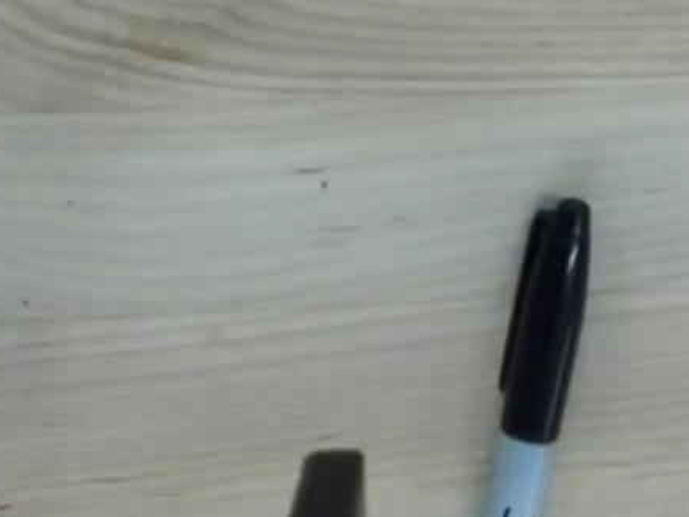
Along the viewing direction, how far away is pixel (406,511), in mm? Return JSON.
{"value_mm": 250}
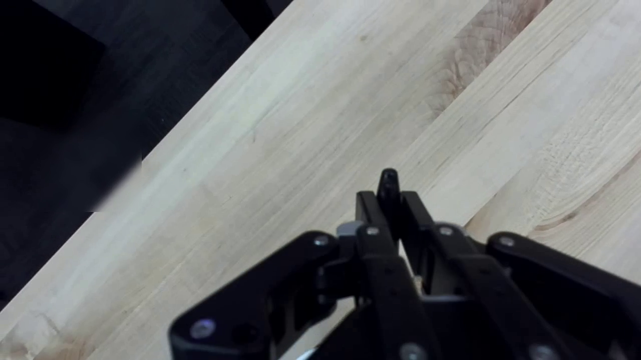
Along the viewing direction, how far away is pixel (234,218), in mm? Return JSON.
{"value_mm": 364}
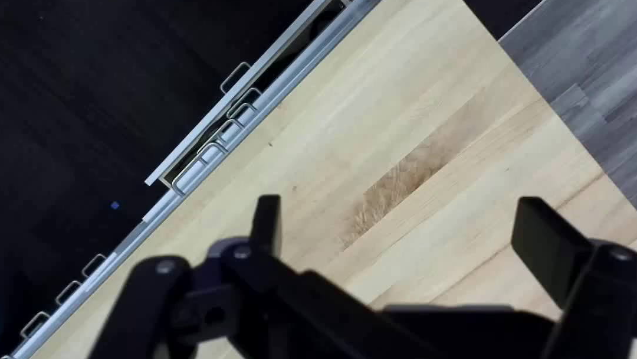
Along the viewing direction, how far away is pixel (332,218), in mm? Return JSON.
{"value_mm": 557}
